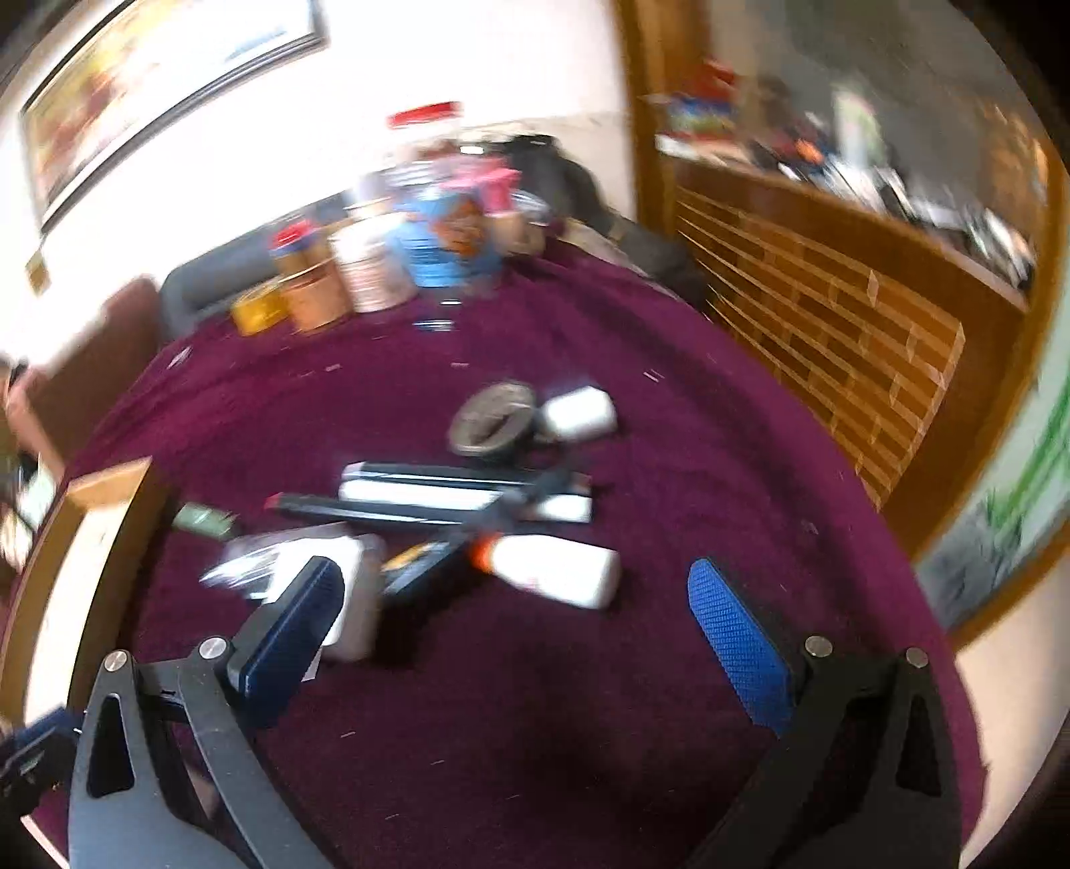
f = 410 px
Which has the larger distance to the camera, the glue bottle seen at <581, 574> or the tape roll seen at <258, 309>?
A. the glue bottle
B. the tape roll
B. the tape roll
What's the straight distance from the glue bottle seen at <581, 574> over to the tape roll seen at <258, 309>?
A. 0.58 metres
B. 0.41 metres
A. 0.58 metres
